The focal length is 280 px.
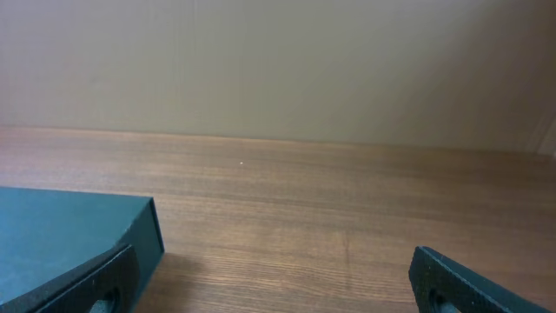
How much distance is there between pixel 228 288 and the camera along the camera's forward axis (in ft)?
0.984

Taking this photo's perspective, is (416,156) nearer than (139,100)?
Yes

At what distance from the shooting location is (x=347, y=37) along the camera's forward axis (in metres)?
0.532

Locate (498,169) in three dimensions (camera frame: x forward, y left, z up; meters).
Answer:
(0.545, -0.435, -0.026)

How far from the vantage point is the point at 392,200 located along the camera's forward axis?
0.446m

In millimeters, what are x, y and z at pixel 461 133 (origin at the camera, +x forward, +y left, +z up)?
(607, -405, 48)

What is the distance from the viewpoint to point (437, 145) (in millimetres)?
625

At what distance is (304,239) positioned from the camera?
365 mm

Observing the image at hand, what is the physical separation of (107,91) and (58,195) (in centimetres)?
39.8

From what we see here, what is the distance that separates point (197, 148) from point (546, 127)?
0.734 metres

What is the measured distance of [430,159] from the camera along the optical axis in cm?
57.5

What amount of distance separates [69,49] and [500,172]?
2.950 ft

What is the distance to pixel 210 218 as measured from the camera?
0.397 m

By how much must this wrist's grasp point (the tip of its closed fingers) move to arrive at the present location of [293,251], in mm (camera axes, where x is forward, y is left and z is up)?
(252, -22, -83)

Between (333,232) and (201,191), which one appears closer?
(333,232)

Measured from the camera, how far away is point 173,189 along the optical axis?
1.495ft

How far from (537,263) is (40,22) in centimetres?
91.0

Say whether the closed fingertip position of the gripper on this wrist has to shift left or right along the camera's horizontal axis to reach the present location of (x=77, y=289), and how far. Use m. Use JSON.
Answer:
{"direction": "left", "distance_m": 0.047}

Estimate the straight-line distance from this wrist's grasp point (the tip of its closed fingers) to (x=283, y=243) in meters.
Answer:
0.275

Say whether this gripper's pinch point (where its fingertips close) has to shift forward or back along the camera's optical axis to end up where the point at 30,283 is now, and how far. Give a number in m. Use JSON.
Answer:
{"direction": "forward", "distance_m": 0.110}

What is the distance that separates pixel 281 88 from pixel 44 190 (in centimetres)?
42.9

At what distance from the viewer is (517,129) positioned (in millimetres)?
593

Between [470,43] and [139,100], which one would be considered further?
[139,100]

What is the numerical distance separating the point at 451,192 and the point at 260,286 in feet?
1.192

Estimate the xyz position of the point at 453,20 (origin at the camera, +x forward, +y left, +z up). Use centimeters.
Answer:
(50.5, -32.3, 24.5)

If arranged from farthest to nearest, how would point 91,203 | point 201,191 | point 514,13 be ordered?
point 514,13 → point 201,191 → point 91,203

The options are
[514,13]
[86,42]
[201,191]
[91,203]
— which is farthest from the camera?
[86,42]
